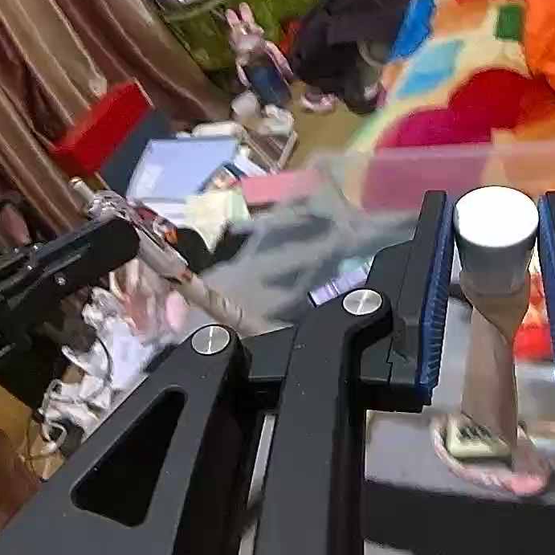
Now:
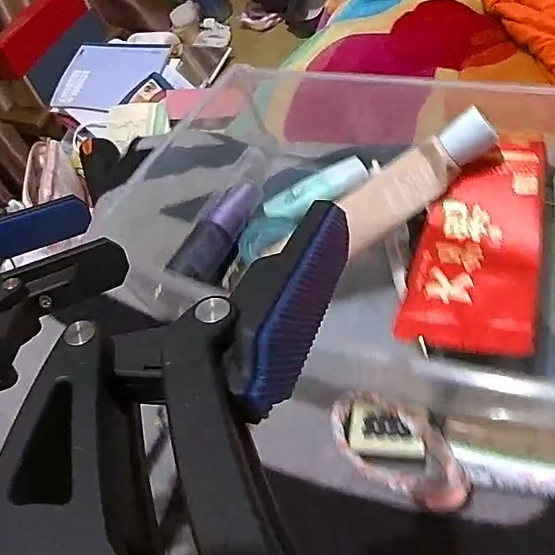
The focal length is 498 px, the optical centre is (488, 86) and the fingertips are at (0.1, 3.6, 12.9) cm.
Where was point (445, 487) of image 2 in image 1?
[528, 474]
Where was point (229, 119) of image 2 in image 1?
[306, 197]
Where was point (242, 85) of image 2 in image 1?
[315, 167]
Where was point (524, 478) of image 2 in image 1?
out of view
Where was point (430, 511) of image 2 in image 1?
[518, 496]
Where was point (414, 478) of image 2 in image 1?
[502, 471]
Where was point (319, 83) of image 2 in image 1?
[387, 157]
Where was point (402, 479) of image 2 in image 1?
[492, 473]
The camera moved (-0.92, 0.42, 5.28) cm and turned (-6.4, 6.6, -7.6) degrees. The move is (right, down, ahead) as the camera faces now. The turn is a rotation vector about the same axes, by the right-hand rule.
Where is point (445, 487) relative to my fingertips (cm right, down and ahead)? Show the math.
Match in image 1: (528, 474)
Lens distortion: significant, but it mostly cancels in the depth
Corrected for the turn = (528, 474) rotated by (6.4, -6.6, 7.6) degrees = (425, 391)
Shift in y = 391 - 487 = -96 px
Pixels from centre = 391 - 86 = 305 px
Depth = (focal length * move down - pixels from centre * move ahead) / shift = (498 * 0.42 - 305 * 5.28) / (-96) = (209.16 - 1610.4) / (-96) = -1401.24 / (-96) = 14.6 cm
Right of the camera: about -1.7 cm
Down from the camera: about 15.6 cm
Offset = (right, down, depth) - fingertips = (-1.7, 15.6, 14.6) - (0.1, 3.6, 12.9) = (-1.8, 12.0, 1.7) cm
Would the fingertips close on that exact spot? no
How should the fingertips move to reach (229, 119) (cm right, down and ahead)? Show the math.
Match in image 1: (306, 197)
Lens distortion: too large to triangulate
Estimated depth: about 30.0 cm
Right of the camera: about -17.4 cm
Down from the camera: about 2.2 cm
Offset = (right, down, depth) - fingertips = (-17.4, 2.2, 30.0) - (0.1, 3.6, 12.9) = (-17.5, -1.4, 17.1) cm
Would the fingertips close on that exact spot? no
